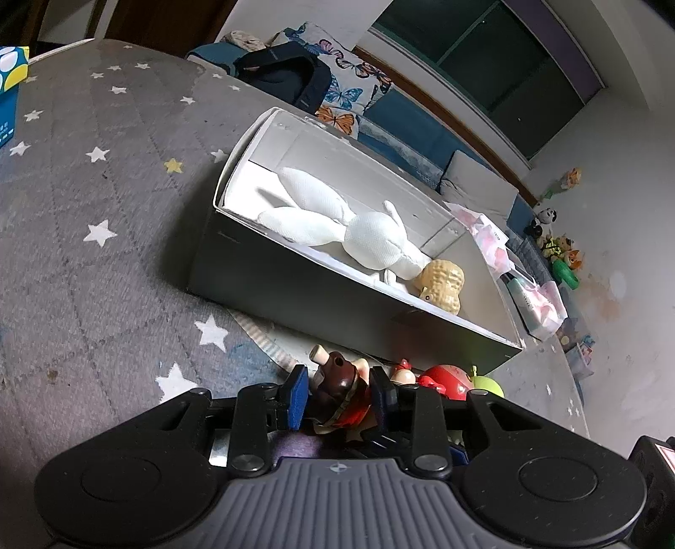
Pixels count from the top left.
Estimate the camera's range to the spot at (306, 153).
29.7cm
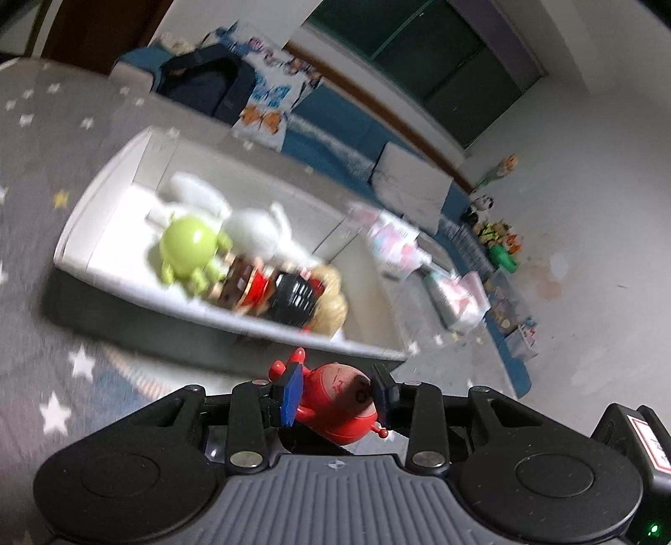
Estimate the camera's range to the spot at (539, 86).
212.4cm
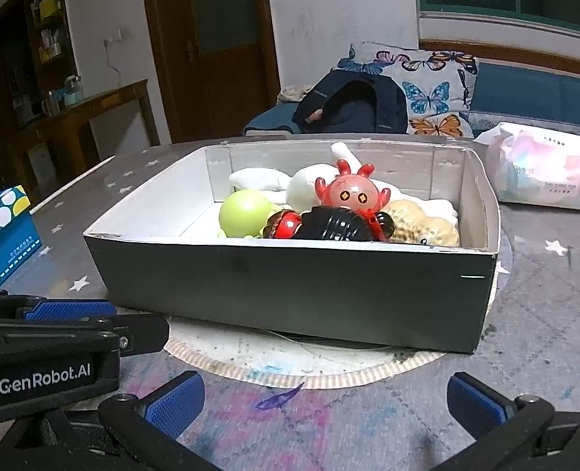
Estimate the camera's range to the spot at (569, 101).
139.9cm
